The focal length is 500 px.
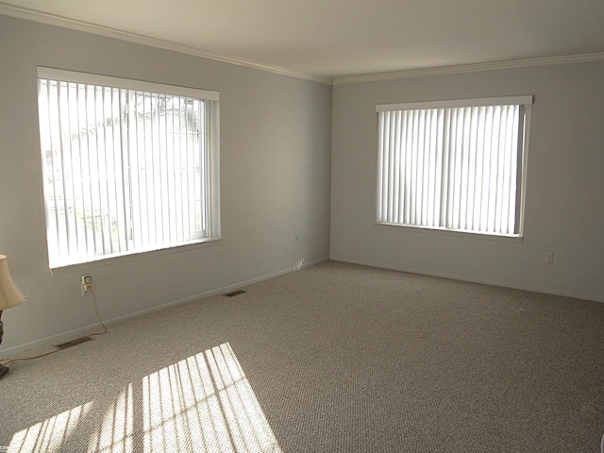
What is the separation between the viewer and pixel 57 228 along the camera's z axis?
3945 millimetres

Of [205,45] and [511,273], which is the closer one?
[205,45]

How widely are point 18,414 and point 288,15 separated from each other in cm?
308

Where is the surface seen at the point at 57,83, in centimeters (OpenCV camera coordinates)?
(-187, -109, 384)

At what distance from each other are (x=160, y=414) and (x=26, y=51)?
107 inches

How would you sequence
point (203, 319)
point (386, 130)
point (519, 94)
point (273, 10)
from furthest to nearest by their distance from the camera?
point (386, 130) → point (519, 94) → point (203, 319) → point (273, 10)

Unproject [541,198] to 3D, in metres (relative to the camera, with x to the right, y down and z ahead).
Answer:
(2.54, -0.30, 5.35)

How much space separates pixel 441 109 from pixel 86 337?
4465 mm

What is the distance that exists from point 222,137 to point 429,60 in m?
2.33

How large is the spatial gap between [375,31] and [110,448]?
3.44 metres

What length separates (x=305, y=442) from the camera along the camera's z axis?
2.58m

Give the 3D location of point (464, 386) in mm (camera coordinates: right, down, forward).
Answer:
(1043, 1025, 3221)

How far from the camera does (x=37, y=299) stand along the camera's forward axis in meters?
3.80

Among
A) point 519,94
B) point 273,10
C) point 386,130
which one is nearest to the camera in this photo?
point 273,10

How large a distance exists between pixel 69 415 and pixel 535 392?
2.79 metres

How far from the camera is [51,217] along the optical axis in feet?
12.8

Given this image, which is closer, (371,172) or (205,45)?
(205,45)

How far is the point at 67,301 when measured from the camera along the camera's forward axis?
4.00 metres

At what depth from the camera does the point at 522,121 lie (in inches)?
213

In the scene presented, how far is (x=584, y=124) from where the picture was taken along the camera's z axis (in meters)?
5.03

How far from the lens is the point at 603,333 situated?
4191mm

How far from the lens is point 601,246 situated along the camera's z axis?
5.05 m

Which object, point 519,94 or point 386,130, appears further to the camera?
point 386,130
